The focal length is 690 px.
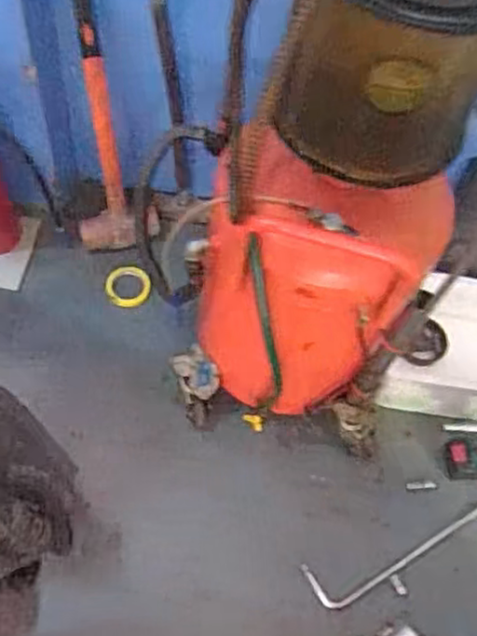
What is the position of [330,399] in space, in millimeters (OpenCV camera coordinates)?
(180, 157, 1369)

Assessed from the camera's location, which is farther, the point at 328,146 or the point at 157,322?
the point at 157,322

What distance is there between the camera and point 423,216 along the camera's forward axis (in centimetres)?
101.6

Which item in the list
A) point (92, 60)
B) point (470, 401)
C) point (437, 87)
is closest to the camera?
point (437, 87)

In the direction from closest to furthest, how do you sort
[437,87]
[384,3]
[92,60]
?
[384,3]
[437,87]
[92,60]

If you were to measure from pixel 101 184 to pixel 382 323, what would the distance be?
0.79 meters

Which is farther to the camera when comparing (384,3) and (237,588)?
(237,588)

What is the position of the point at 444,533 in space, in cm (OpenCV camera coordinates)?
(42.5, 43.9, 145.9)

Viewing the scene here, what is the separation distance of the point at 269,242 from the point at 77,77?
66.2 cm

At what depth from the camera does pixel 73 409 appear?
150.2cm

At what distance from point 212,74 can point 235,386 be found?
0.65 meters

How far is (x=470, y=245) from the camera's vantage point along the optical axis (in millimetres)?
1538

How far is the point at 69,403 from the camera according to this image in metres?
1.51

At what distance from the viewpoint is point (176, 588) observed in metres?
1.37

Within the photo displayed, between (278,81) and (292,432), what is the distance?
0.85 m

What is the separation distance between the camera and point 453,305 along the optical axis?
1.62 meters

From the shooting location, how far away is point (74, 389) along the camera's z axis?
1529 mm

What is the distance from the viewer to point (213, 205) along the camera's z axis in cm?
106.1

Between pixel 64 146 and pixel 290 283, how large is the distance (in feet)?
2.43

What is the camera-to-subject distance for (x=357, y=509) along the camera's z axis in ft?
4.76

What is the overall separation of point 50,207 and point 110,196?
0.14 m

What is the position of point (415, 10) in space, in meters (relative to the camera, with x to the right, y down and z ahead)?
(0.174, -0.305, 0.662)
